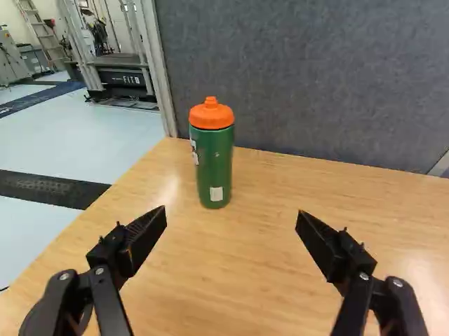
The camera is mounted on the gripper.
the bottle - width: 66 millimetres.
